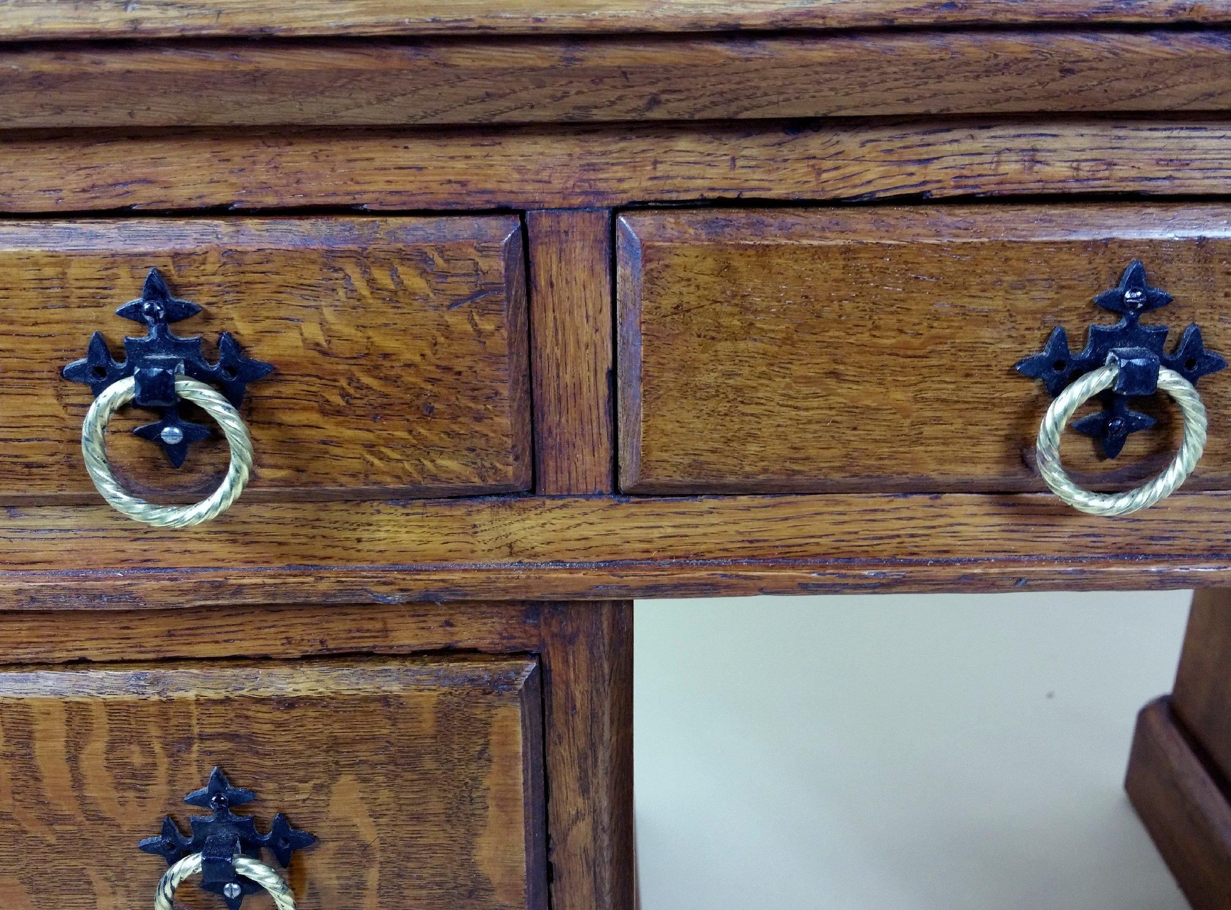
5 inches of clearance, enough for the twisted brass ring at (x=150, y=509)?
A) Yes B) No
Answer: A
